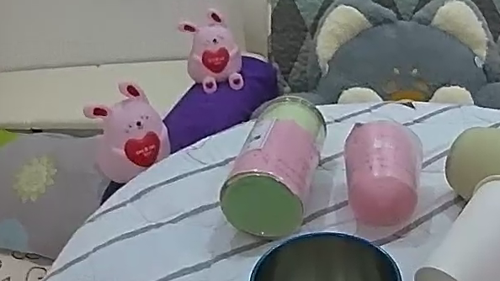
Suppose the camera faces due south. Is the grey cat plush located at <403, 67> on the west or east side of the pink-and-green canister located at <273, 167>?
west
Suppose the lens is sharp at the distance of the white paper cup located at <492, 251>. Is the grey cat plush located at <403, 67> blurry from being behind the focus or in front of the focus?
behind the focus
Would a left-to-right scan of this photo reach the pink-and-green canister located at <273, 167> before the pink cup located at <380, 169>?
yes
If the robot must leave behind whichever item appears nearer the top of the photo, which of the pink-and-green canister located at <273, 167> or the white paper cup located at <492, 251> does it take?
the white paper cup
